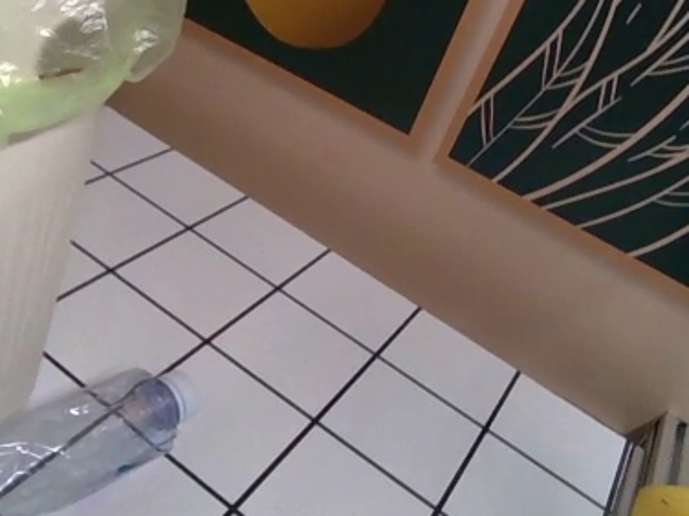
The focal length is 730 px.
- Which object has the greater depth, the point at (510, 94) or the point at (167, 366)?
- The point at (510, 94)
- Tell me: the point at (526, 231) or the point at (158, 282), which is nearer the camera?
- The point at (158, 282)
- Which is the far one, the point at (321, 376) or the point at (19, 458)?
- The point at (321, 376)
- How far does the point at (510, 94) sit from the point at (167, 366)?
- 36.7 centimetres
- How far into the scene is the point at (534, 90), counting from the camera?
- 62.5 centimetres
